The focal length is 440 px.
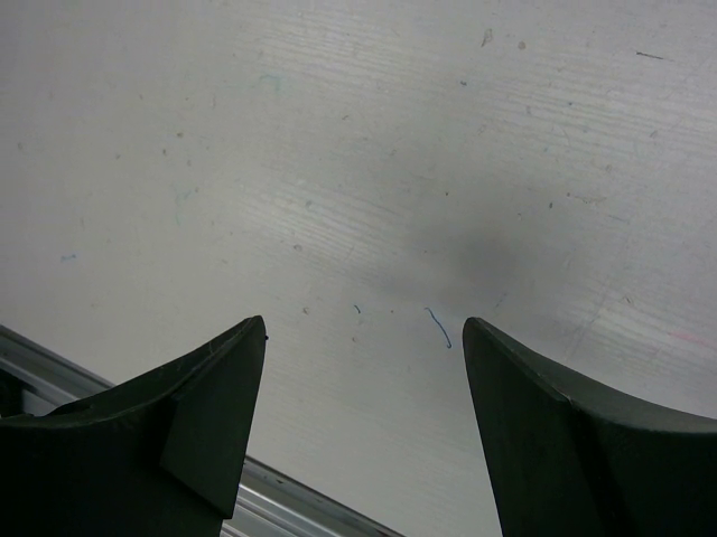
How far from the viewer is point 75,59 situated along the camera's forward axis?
0.854ft

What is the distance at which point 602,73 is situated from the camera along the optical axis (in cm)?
17.5

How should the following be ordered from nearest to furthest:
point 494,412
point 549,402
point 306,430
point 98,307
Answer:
point 549,402
point 494,412
point 306,430
point 98,307

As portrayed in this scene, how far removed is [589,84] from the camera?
0.177 m

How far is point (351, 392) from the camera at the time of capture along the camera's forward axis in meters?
0.250

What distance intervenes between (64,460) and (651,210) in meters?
0.206

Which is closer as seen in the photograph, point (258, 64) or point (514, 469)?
point (514, 469)

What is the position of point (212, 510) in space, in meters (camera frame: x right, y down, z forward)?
(-0.035, 0.054, 0.099)

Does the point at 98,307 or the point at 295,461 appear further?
the point at 98,307

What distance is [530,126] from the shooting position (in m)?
0.188

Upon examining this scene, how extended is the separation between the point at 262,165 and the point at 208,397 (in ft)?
0.541

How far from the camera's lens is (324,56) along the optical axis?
0.210m

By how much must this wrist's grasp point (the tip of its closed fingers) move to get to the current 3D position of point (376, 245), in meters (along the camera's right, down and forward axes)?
(0.006, -0.033, 0.075)

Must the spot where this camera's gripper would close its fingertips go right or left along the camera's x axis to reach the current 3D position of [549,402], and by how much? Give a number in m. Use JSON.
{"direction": "right", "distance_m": 0.035}

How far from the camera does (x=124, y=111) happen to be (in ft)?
0.843

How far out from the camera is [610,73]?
6.85 inches

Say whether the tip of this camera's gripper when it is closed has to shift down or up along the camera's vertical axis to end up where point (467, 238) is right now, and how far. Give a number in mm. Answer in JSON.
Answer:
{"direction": "up", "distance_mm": 35}

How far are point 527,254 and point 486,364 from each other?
0.303 ft

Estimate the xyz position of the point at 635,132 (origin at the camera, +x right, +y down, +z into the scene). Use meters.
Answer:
(0.108, -0.058, 0.176)

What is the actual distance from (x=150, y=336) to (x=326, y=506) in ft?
0.526

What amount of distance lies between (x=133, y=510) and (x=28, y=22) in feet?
1.057

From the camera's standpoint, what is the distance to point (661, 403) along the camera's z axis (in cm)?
19.6

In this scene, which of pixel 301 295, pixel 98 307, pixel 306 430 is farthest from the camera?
pixel 98 307

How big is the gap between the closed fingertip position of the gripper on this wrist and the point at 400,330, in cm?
8.4

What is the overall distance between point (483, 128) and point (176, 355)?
23.3cm

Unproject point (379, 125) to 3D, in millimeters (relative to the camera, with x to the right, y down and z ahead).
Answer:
(6, -71, 209)
